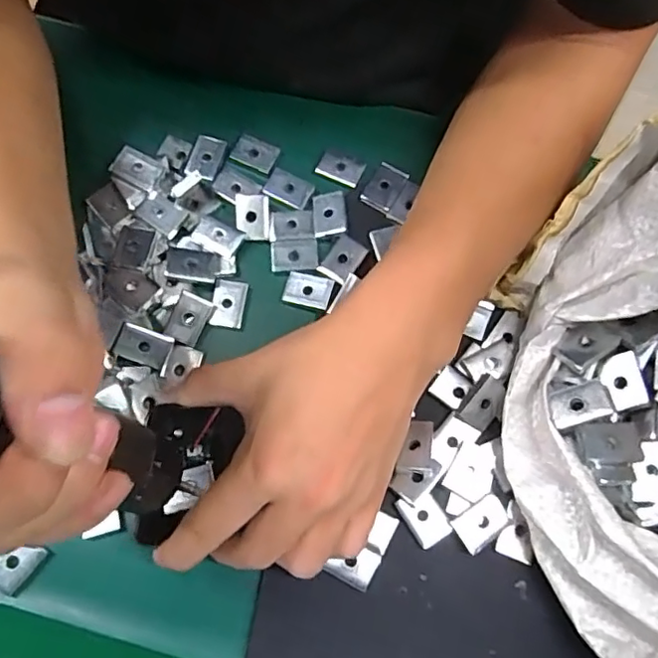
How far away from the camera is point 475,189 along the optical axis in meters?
0.286

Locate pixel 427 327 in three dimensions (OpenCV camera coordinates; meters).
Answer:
(0.045, -0.001, 0.260)

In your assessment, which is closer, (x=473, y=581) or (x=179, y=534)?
(x=179, y=534)

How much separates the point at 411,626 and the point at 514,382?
5.37 inches

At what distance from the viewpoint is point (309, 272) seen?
345 mm

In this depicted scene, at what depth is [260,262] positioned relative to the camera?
13.81 inches

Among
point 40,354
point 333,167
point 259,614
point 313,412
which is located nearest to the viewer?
point 40,354

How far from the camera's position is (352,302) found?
26.8cm

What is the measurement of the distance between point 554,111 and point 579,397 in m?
0.144

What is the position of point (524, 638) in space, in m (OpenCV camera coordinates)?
(0.100, 0.158, 0.295)

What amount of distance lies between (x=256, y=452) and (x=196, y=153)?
21.2 cm

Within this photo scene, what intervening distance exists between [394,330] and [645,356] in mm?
135

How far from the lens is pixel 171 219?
34.3 cm

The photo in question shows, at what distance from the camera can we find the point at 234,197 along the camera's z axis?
1.177 feet

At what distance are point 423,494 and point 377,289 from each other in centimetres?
11.6

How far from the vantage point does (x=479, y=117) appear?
0.999 feet

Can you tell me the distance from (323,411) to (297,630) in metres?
0.130

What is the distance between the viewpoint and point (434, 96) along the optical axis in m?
0.386

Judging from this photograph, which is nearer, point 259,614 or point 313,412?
point 313,412

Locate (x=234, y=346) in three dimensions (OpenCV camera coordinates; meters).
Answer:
(-0.055, 0.010, 0.337)

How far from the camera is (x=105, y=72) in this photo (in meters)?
0.398

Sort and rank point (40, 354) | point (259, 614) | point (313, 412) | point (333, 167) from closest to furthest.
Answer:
point (40, 354) → point (313, 412) → point (259, 614) → point (333, 167)

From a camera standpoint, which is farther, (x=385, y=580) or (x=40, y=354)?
(x=385, y=580)
